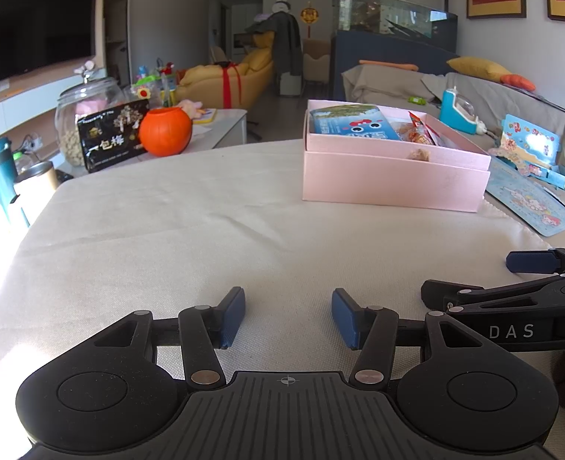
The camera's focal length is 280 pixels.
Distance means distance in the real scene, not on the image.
What's the length of the vector from the spot at pixel column 219, row 67 to the spot at pixel column 312, row 58?
Answer: Straight line: 1.55 m.
What is the depth value of the spot at pixel column 435, row 335?
Answer: The camera is 0.07 m from the spot at pixel column 435, row 335.
How much distance separates the camera from the spot at pixel column 219, row 67?
Answer: About 1.63 m from the camera.
If I'm looking through this camera, how far away is the spot at pixel column 101, row 173?
Answer: It's 0.33 m away.
How far away from the viewer does the spot at pixel column 391, row 96 sit?
Answer: Close to 1.52 m.
The spot at pixel column 312, row 58 nearer to the lens than the spot at pixel column 287, row 135?
Answer: nope
Where along the depth axis is the spot at pixel column 62, row 112, counting from the camera?
Answer: Somewhere near 0.59 m.
